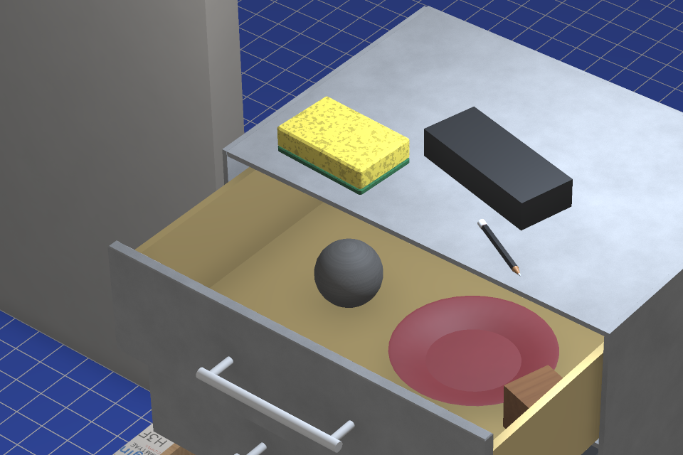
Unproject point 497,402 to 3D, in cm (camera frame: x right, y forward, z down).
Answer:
(14.3, 248.5, 16.0)

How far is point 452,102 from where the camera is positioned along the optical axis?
266.8cm

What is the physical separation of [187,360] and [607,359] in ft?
1.30

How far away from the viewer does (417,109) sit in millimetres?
2658

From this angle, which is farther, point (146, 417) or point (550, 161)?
point (146, 417)

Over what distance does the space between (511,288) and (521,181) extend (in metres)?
0.12

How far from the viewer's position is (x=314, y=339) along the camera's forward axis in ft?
8.49

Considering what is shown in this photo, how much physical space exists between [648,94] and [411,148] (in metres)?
2.50

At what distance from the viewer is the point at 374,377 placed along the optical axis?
92.68 inches

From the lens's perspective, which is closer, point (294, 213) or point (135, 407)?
point (294, 213)

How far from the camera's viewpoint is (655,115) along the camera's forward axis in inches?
104.05

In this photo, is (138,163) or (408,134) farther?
(138,163)

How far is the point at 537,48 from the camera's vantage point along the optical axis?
203.74 inches

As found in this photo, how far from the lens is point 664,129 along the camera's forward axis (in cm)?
262.5

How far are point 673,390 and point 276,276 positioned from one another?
408 mm

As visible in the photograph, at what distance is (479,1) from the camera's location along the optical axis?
5310mm

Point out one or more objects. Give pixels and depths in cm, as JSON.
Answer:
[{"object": "ball", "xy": [348, 273], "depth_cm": 258.0}, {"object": "plate", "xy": [470, 348], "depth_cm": 256.6}]

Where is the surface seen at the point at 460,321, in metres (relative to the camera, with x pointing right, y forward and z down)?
(0.114, 2.592, 0.090)
